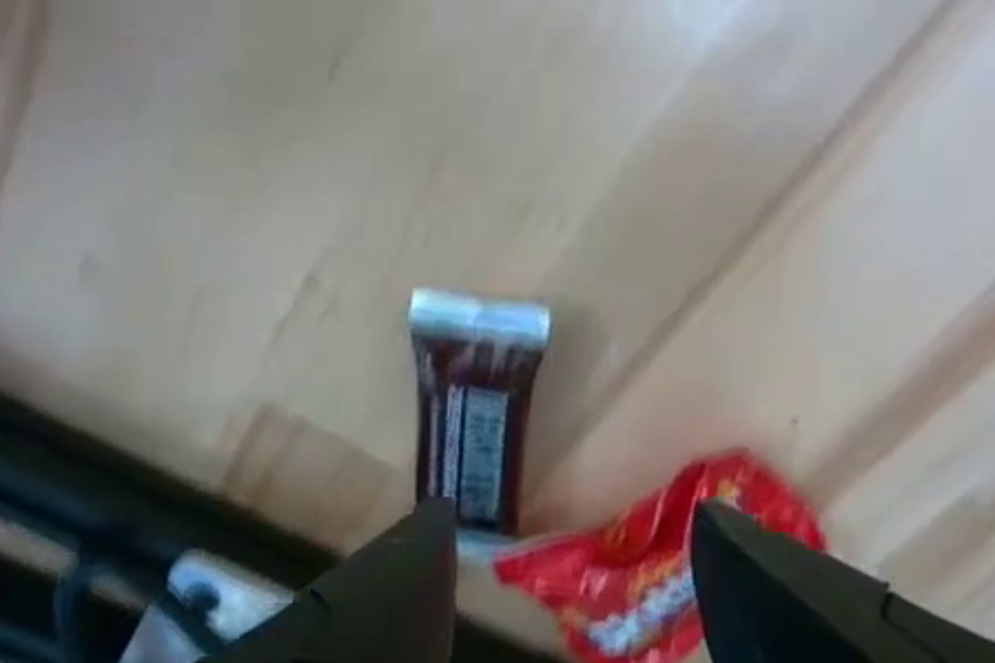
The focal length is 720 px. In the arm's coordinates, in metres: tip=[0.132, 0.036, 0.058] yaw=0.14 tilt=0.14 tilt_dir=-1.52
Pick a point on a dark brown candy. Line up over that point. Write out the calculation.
Dark brown candy: pixel (477, 415)
Spot straight below the gripper: (558, 349)
Gap right in the image ≈ -0.019 m
Gap up in the image ≈ -0.011 m
Image right, in the arm's axes = (cos(yaw), sin(yaw)) = (cos(0.14), sin(0.14)) = (0.990, 0.140)
Image up, in the arm's axes = (-sin(yaw), cos(yaw)) = (-0.140, 0.990)
Move = gap right × image right + gap up × image up = -0.019 × (0.990, 0.140) + (-0.011) × (-0.140, 0.990) = (-0.017, -0.014) m
Target = tip + move = (0.132, 0.036) + (-0.017, -0.014) = (0.115, 0.022) m
Distance to move = √((-0.017)² + (-0.014)²) = 0.022 m
Lined up to begin with (within 0.02 m)? 0.022 ≥ 0.02, so no
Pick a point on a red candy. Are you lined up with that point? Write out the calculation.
Red candy: pixel (668, 568)
Spot straight below the gripper: (558, 349)
Gap right in the image ≈ 0.028 m
Gap up in the image ≈ -0.052 m
Image right, in the arm's axes = (cos(yaw), sin(yaw)) = (cos(0.14), sin(0.14)) = (0.990, 0.140)
Image up, in the arm's axes = (-sin(yaw), cos(yaw)) = (-0.140, 0.990)
Move = gap right × image right + gap up × image up = 0.028 × (0.990, 0.140) + (-0.052) × (-0.140, 0.990) = (0.035, -0.048) m
Target = tip + move = (0.132, 0.036) + (0.035, -0.048) = (0.167, -0.012) m
Distance to move = √(0.035² + (-0.048)²) = 0.059 m
Lined up (within 0.02 m)? 0.059 ≥ 0.02, so no
